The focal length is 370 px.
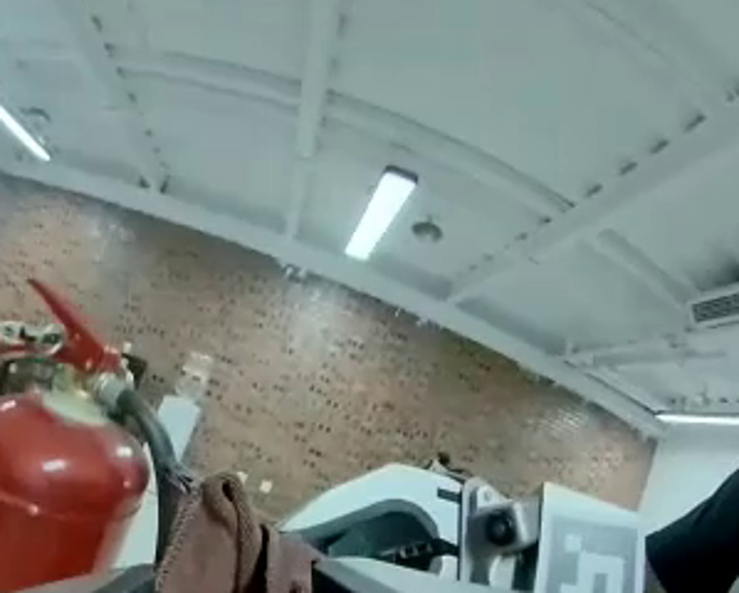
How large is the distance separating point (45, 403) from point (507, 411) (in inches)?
170.32

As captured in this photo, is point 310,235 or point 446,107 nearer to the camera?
point 446,107

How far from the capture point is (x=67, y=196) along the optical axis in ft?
10.15

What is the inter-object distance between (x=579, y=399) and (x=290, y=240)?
3713 mm

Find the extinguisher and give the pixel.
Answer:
(33,507)

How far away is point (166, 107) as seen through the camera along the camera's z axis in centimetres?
246.3

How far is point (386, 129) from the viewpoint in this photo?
224.6cm

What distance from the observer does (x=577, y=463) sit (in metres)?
4.15

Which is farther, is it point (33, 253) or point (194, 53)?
point (33, 253)

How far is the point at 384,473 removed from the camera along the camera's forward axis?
0.660 feet

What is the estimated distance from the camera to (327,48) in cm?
173.2

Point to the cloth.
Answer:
[236,581]

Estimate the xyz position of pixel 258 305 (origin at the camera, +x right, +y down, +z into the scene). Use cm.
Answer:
(-102.1, 6.2, 341.8)

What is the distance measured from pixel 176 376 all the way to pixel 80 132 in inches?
101.81

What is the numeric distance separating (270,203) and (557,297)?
2.69 m

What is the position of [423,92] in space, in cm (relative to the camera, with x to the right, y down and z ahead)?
(33.9, -110.1, 206.8)

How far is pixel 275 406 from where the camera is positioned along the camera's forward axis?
321.8 cm

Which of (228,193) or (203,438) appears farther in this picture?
(228,193)

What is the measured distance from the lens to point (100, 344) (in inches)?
7.22
